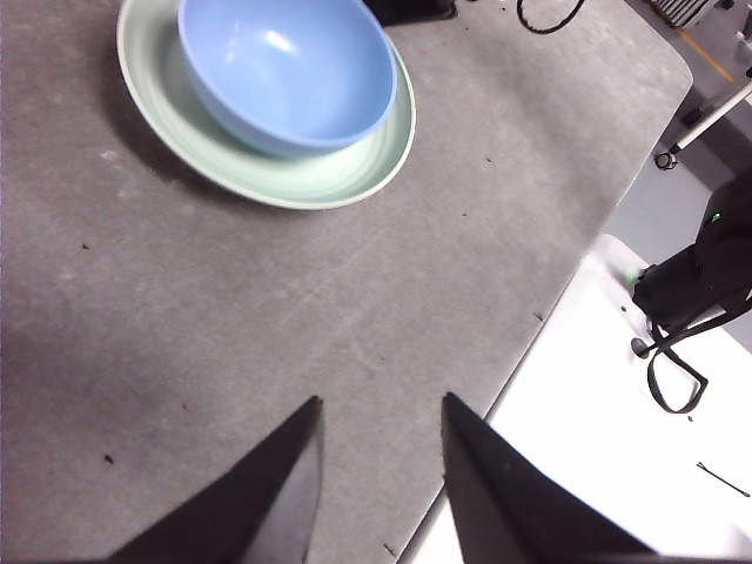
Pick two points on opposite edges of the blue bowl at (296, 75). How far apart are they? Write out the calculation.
Real size ≈ 14.6 cm
Edge pixels: (189, 78), (395, 78)
Apparent size = 395 − 189 = 206 px
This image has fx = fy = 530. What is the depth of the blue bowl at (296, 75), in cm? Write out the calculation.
Depth = focal length × real size / apparent size = 530 × 14.6 / 206 = 37.6 cm
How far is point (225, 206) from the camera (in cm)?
36.0
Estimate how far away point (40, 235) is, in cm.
30.1
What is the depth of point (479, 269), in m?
0.436
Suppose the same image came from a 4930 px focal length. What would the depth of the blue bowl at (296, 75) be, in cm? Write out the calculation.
Depth = focal length × real size / apparent size = 4930 × 14.6 / 206 = 349.4 cm
